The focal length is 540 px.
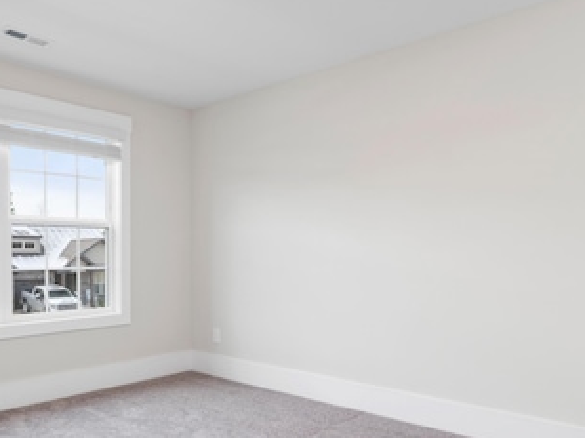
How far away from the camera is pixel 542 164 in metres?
3.04

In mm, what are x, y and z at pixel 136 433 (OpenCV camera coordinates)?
(-938, 1280, 3037)

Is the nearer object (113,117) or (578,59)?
(578,59)

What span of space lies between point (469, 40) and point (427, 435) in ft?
7.58

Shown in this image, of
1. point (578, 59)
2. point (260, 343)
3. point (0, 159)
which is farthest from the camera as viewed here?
point (260, 343)

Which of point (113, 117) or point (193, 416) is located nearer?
point (193, 416)

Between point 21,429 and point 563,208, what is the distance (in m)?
3.30

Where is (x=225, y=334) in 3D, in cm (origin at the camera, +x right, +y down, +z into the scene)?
(-59, 99, 448)

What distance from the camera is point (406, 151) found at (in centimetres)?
356

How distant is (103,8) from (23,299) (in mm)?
2116

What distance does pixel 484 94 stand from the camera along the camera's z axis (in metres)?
3.26

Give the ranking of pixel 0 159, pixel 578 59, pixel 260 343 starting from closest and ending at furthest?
pixel 578 59
pixel 0 159
pixel 260 343

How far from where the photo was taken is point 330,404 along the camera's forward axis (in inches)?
147

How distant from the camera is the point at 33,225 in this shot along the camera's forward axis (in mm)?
3769

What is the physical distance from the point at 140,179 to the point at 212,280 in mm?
1058

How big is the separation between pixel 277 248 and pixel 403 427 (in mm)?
1589

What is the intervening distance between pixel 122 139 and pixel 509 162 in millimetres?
2828

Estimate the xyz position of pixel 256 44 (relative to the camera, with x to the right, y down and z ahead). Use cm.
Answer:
(-25, -110, 350)

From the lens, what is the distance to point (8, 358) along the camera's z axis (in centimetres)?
346

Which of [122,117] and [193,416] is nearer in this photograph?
[193,416]

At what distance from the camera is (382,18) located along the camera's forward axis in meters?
3.18

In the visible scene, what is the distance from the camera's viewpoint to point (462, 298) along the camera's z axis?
327 cm

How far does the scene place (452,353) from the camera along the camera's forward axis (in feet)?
10.8
